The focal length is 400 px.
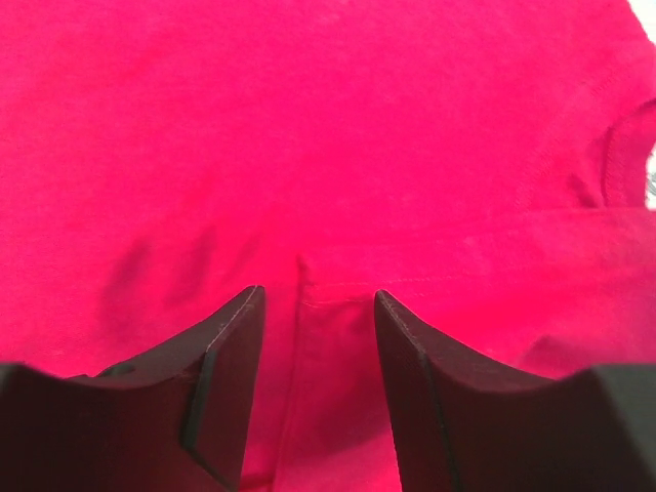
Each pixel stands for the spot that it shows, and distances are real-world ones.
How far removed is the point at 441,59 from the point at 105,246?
14.9 cm

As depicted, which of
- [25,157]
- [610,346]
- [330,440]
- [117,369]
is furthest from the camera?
[610,346]

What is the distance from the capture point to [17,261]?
13.4 cm

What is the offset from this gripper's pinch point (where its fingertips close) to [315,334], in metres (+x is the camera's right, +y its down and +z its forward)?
(0.000, 0.015, 0.008)

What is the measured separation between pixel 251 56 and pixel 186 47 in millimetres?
23

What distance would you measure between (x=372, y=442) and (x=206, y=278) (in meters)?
0.10

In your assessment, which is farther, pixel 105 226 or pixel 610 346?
pixel 610 346

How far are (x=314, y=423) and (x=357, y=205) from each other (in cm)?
8.8

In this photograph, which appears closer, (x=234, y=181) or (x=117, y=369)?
(x=117, y=369)

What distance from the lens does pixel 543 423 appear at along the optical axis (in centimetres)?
4.3

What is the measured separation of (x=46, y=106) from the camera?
0.439ft

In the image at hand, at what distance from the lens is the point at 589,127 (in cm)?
18.3

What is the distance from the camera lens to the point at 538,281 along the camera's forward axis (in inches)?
7.05

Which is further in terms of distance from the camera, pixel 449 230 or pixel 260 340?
pixel 449 230

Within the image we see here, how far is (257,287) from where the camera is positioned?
0.14m

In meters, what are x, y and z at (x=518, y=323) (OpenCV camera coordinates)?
(0.089, 0.033, 0.179)

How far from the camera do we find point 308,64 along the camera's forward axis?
0.15 meters

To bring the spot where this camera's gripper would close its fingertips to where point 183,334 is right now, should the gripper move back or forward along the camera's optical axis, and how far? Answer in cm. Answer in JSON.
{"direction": "back", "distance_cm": 5.2}

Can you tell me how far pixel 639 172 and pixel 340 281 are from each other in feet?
0.52

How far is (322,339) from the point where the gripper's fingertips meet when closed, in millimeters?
20

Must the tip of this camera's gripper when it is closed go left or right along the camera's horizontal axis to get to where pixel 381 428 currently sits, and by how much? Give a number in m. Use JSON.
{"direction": "right", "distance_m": 0.027}

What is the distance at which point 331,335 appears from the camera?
0.16m

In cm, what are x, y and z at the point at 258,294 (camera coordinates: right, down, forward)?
(-2.1, 1.6, 14.1)

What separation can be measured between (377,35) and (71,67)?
0.369 ft

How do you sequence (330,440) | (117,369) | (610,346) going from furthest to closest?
(610,346), (330,440), (117,369)

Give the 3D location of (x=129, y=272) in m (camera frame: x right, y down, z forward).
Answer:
(-0.067, 0.008, 0.142)

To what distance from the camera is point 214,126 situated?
0.15 meters
